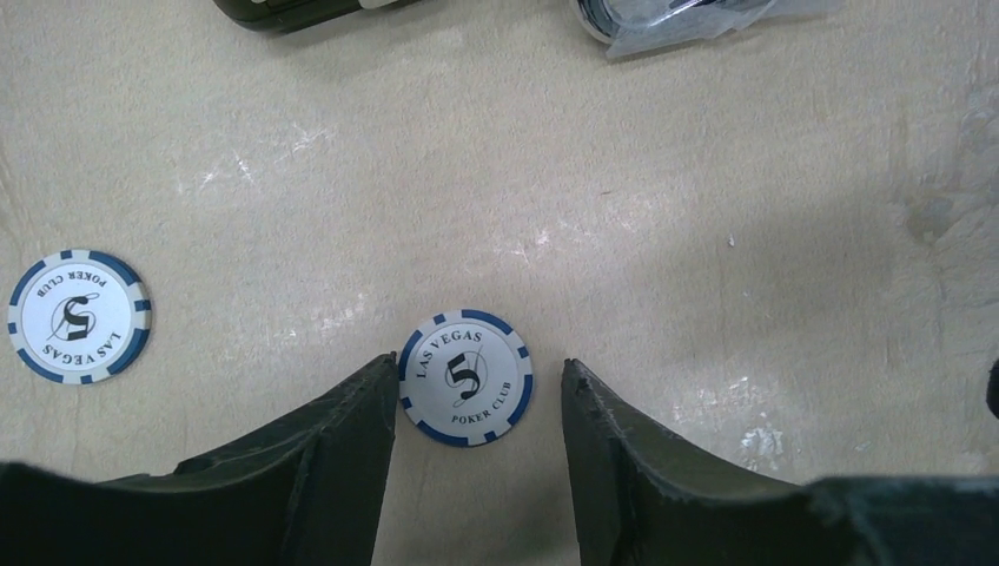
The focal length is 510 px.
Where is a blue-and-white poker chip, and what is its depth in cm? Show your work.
Location: (467, 376)
Edges: (466, 310), (466, 446)
Span in pixels = 446 − 310 = 136 px
Real span ≈ 4.0 cm
Depth = focal length × real span / span in pixels = 510 × 4.0 / 136 = 15.0 cm
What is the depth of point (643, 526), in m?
0.066
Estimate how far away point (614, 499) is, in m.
0.083
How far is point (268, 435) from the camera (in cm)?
8.8
